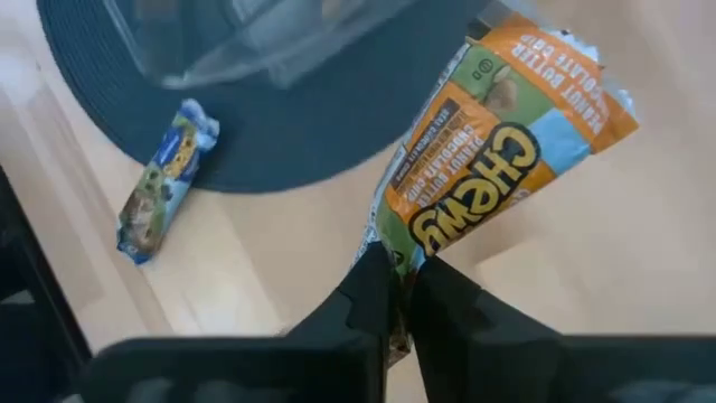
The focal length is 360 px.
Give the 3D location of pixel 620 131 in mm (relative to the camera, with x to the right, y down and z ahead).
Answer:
(51, -13, 69)

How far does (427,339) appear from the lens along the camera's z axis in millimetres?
79

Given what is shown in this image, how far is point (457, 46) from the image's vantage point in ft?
0.71

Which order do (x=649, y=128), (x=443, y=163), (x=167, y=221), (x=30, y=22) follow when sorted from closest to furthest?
(x=443, y=163)
(x=649, y=128)
(x=167, y=221)
(x=30, y=22)

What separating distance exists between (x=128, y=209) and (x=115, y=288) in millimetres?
87

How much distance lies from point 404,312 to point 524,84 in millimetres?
60

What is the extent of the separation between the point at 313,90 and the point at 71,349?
1.040ft

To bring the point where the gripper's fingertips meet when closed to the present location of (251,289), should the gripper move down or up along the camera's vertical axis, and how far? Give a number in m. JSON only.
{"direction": "down", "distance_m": 0.048}

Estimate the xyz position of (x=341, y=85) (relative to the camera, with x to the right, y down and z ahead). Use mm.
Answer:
(-10, -74, 236)

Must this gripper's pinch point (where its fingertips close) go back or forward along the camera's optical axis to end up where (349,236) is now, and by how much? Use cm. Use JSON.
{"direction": "forward", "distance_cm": 13.6}

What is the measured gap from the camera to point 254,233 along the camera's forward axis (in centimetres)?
26.5

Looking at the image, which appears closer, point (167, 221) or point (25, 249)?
point (167, 221)

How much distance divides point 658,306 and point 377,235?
0.20 metres

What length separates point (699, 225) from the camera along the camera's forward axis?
192mm

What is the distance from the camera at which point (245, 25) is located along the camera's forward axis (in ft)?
0.82

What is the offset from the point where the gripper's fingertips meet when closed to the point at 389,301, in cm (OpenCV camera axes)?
(-0.3, 0.5, -2.6)

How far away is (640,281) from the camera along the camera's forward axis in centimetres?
20.1

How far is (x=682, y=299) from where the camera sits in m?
0.20

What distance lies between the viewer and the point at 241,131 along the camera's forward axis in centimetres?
25.7

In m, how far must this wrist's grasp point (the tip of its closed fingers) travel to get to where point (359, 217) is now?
0.13

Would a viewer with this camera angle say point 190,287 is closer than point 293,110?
No

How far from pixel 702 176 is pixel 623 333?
95 millimetres

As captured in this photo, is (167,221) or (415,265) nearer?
(415,265)

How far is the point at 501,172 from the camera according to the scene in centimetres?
7.4

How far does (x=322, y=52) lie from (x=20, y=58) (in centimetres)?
28.5

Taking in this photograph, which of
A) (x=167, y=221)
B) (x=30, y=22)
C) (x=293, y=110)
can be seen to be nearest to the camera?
(x=293, y=110)

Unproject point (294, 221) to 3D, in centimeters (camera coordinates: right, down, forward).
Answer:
(-4.4, 1.5, 25.5)
